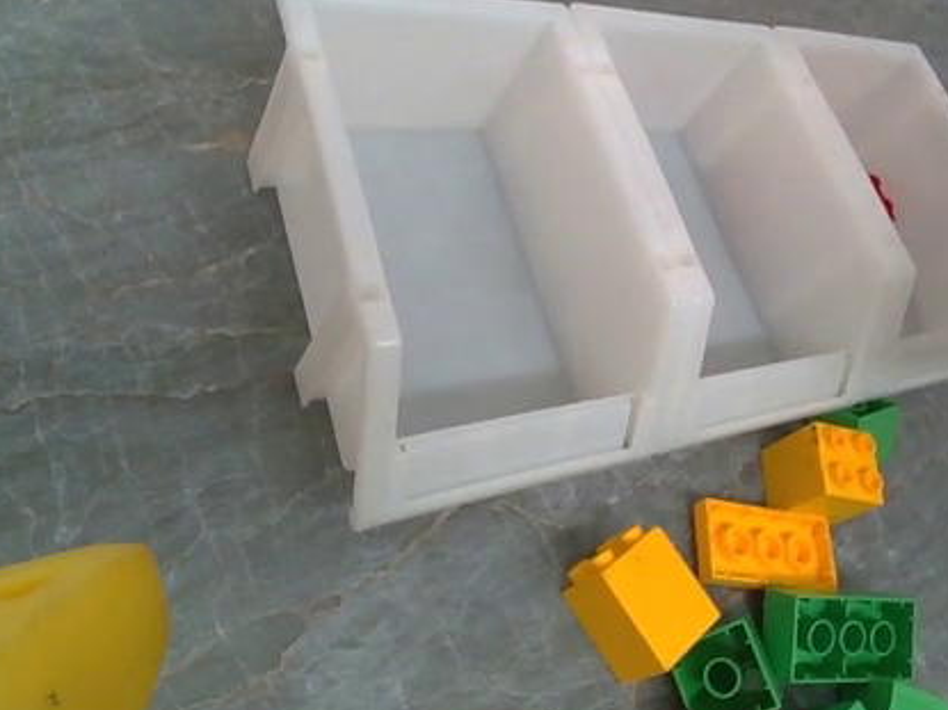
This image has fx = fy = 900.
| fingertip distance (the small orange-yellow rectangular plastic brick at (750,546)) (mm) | 286 |
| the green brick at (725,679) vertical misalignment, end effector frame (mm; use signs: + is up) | -208 |
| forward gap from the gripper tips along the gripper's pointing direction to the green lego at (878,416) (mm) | 273 |
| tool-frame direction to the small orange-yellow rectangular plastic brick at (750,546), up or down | down |
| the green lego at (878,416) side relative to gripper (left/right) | right |
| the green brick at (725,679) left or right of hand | right |
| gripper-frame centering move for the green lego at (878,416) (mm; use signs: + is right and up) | 130, -176 |
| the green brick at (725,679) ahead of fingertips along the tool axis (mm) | 156 |
